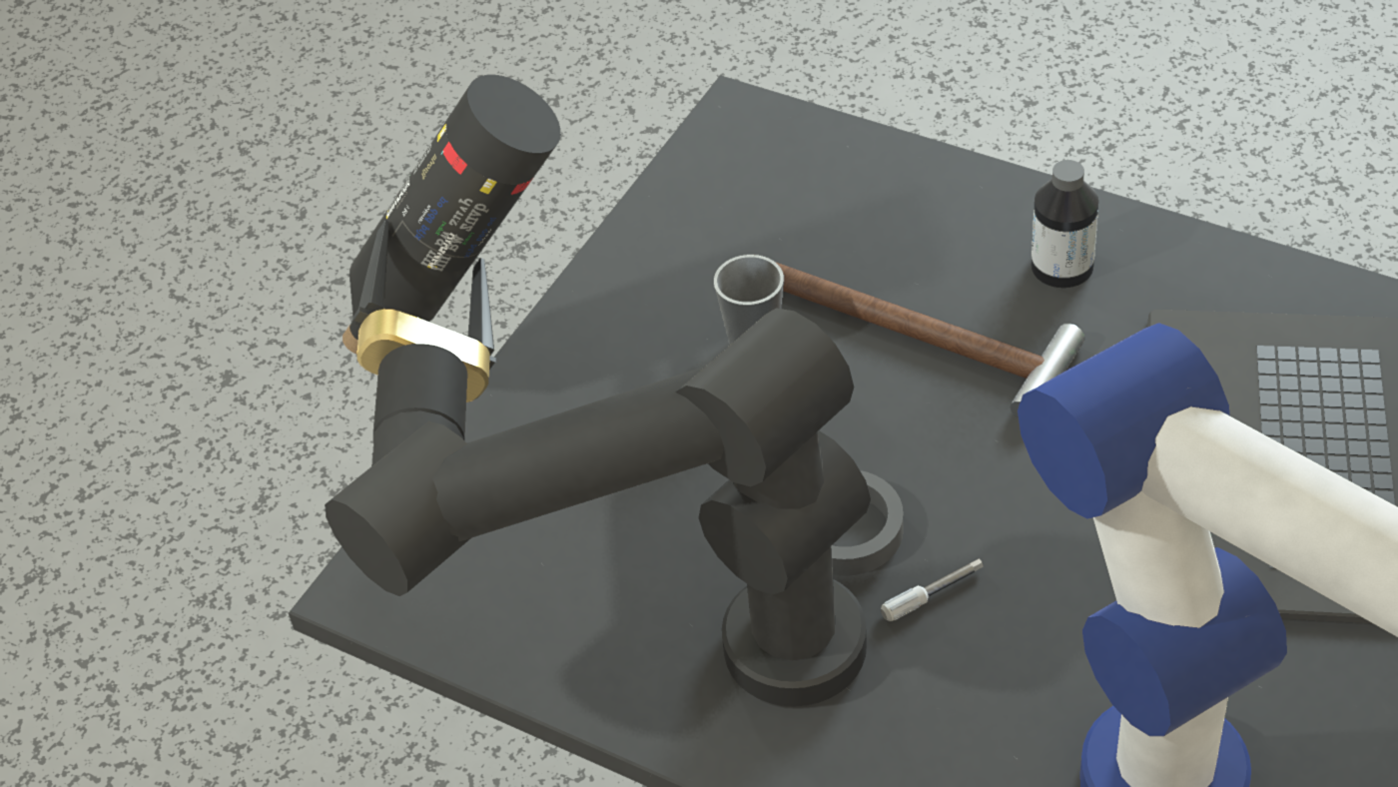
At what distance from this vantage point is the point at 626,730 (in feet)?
6.166

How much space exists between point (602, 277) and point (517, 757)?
2.400 ft

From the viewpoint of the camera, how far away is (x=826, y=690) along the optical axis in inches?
73.63

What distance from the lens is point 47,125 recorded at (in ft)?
11.698

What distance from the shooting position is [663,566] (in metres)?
1.993

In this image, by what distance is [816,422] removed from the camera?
167.4cm

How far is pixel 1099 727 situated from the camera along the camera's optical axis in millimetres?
1805

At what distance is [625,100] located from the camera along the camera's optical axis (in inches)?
137.72

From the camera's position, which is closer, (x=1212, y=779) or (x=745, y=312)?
(x=1212, y=779)

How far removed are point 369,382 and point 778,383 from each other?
1.577m

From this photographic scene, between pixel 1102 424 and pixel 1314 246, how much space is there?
176.5 centimetres

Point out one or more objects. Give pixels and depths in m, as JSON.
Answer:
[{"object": "bottle", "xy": [458, 196], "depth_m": 1.865}, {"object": "hammer", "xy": [942, 332], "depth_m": 2.125}]

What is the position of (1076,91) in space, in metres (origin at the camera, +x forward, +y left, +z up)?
(3.431, -0.583, 0.466)

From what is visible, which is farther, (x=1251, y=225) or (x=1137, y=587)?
(x=1251, y=225)

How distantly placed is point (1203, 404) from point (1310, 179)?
5.988ft

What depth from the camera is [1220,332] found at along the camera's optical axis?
2114 mm

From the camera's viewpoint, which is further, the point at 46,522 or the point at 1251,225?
the point at 1251,225

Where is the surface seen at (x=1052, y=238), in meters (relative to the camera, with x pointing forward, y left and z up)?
(2.139, -0.341, 0.149)
